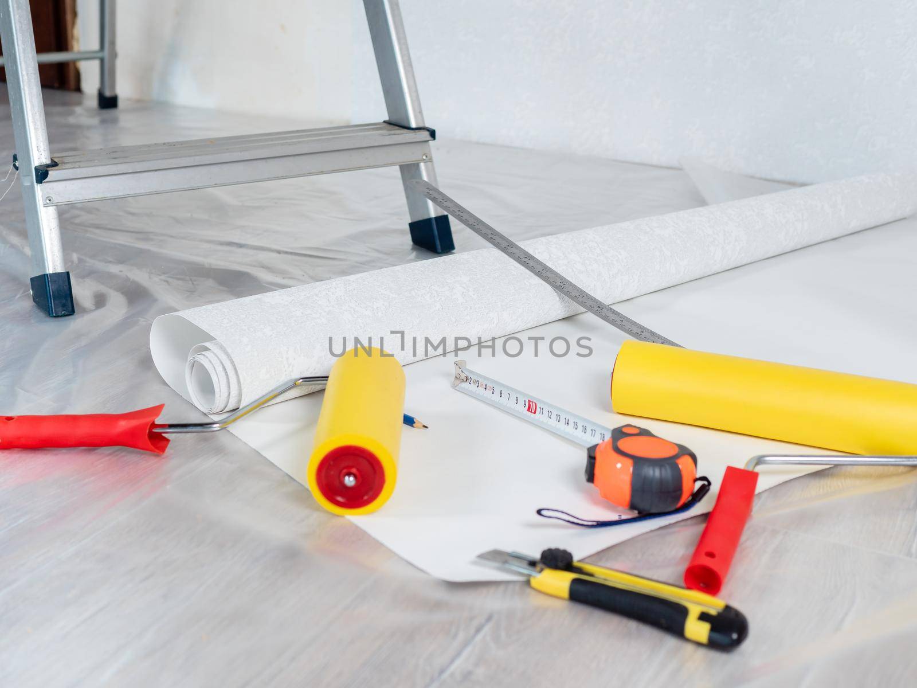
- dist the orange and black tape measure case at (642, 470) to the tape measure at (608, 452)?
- approx. 31mm
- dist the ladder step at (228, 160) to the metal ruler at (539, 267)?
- approx. 326mm
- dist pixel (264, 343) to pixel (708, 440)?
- approx. 341mm
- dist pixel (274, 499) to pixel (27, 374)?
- approx. 305mm
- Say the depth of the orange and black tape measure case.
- approx. 786mm
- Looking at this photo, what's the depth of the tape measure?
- approx. 808mm
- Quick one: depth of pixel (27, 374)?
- approx. 1019mm
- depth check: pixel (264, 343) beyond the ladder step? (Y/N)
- N
